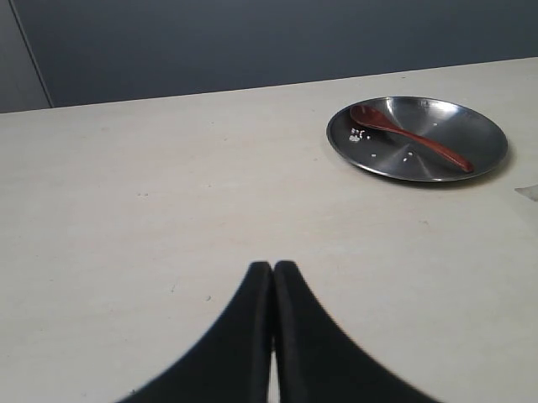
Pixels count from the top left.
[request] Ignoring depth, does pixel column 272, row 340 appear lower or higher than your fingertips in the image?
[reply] Lower.
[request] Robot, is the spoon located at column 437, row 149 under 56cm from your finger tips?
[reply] Yes.
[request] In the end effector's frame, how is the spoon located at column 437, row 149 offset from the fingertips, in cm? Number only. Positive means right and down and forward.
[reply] [18.4, 5.3, 33.9]
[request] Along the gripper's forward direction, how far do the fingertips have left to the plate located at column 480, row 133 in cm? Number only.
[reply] 37.1
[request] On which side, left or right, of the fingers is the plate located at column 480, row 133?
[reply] right
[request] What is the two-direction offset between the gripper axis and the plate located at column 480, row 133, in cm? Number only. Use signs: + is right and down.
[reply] [24.5, 4.4]
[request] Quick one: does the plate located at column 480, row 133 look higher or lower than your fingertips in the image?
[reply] Higher.
